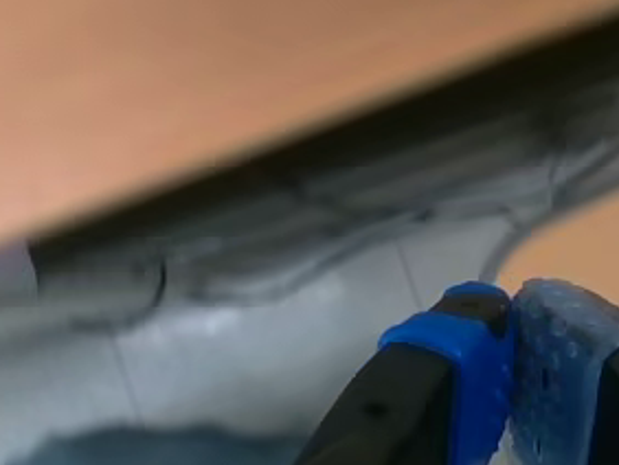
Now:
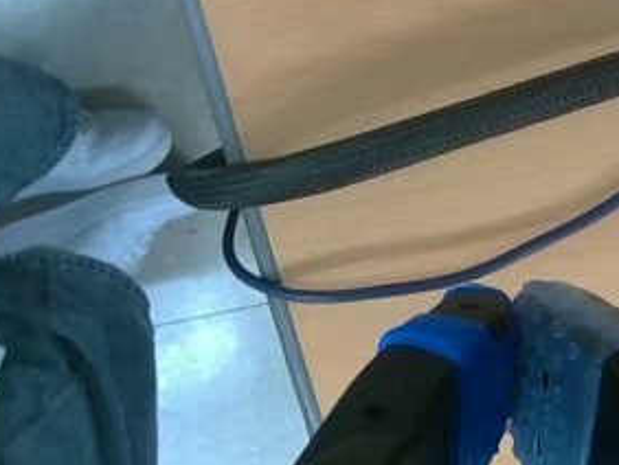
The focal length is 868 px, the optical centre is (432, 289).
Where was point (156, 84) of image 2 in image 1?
hidden
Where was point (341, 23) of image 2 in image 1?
out of view
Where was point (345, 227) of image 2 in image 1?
out of view
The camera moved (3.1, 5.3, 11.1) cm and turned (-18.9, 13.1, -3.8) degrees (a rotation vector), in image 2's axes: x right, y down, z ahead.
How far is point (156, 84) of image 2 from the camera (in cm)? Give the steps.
Same point in image 1: hidden, so can't triangulate
Estimated depth ≈ 100.8 cm
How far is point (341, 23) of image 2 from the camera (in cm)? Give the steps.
Same point in image 1: out of view, so can't triangulate
Estimated depth ≈ 30.6 cm
